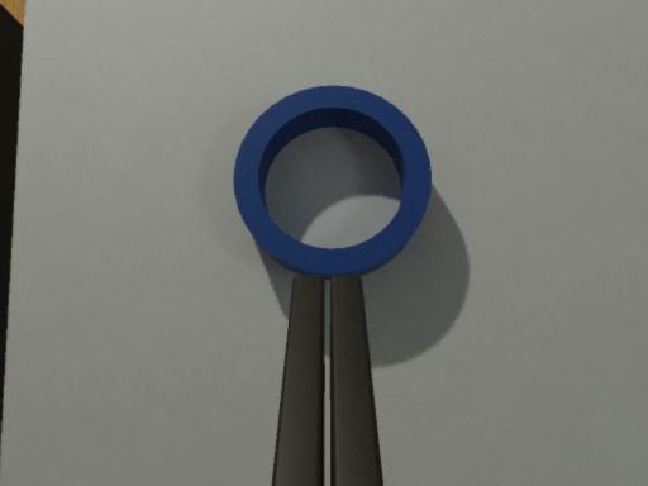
the spot at pixel (546, 443) distance from lens ... 0.249 metres.
the spot at pixel (89, 410) range from camera ... 0.259 metres.
the spot at pixel (194, 5) depth estimate ... 0.307 metres.
the spot at pixel (492, 32) to the spot at pixel (546, 443) straight line ... 0.230 metres.
the spot at pixel (492, 32) z distance from camera ... 0.297 metres.
the spot at pixel (543, 339) depth (from camera) ... 0.259 metres.
